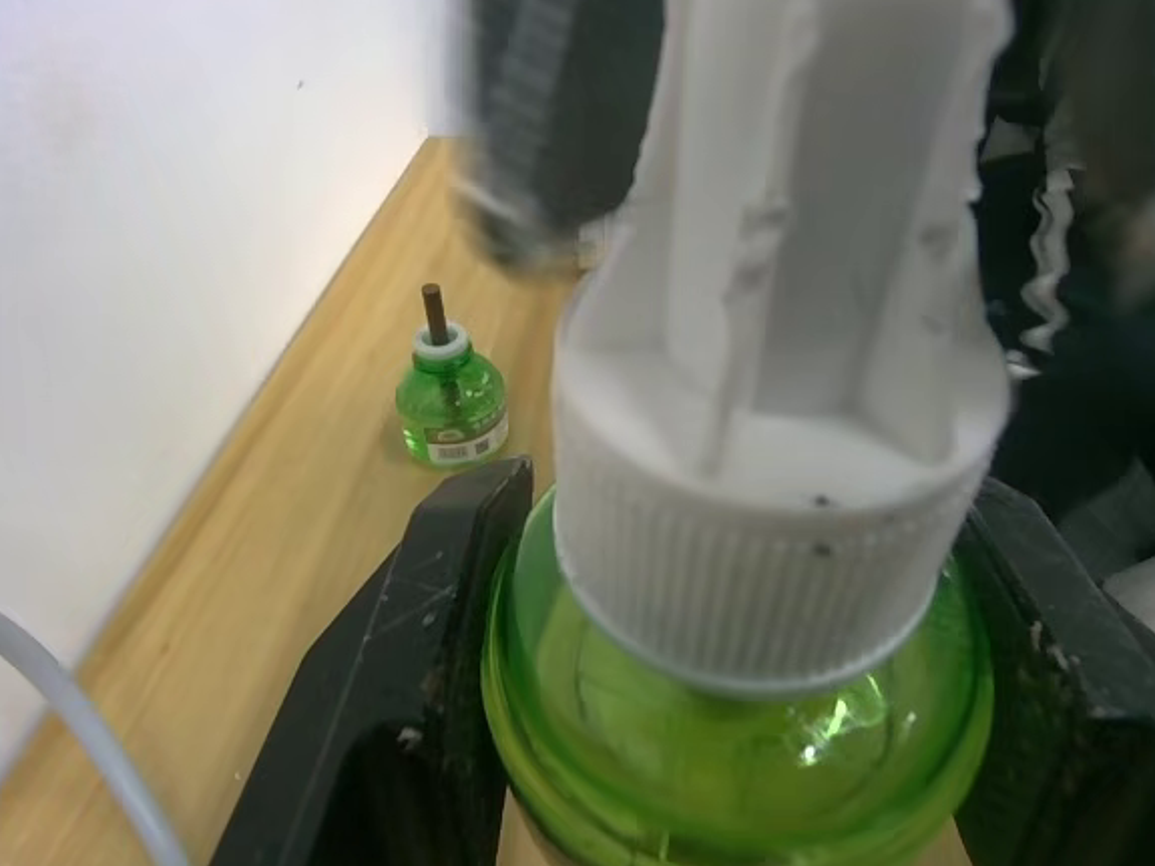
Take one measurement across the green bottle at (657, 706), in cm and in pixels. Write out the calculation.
True span ≈ 4.1 cm
Endpoints: (482, 677), (979, 762)
Span in the image = √((979 - 482)² + (762 - 677)²) = 504 px
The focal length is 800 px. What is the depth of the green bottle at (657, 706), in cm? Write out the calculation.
Depth = focal length · true span / span in the image = 800 · 4.1 / 504 = 6.5 cm
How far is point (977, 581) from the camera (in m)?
0.070
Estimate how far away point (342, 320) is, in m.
0.404
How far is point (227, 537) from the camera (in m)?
0.294
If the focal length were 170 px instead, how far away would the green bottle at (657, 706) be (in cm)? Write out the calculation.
Depth = focal length · true span / span in the image = 170 · 4.1 / 504 = 1.4 cm
